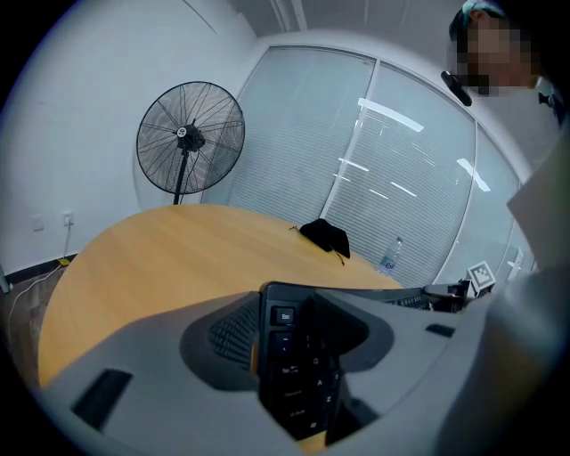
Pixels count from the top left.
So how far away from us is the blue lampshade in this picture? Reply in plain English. I'd need a view that shows the blue lampshade, and this one doesn't.
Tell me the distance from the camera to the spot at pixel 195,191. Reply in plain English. 0.823 m.
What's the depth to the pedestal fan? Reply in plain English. Around 0.642 m.
